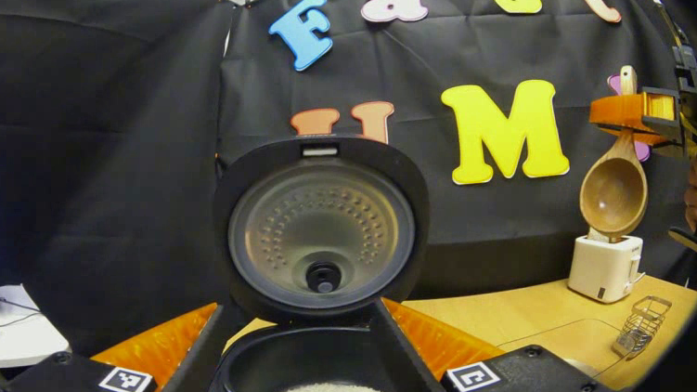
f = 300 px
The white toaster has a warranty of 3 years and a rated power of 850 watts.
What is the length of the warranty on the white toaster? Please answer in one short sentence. The white toaster has a warranty of 3 years.
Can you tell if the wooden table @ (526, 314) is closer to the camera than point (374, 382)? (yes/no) No.
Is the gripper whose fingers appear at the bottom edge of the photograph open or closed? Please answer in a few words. It is open.
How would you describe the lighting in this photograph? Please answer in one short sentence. The scene is lit well enough for the main objects to be seen clearly.
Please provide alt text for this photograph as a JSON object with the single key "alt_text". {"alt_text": "A wrist-camera view of an open black appliance between orange gripper fingers, with a wooden spoon held at the right and colourful letters on a black backdrop."}
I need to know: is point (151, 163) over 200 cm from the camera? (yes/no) No.
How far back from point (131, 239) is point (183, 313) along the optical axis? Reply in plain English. Looks like 10.9 cm.
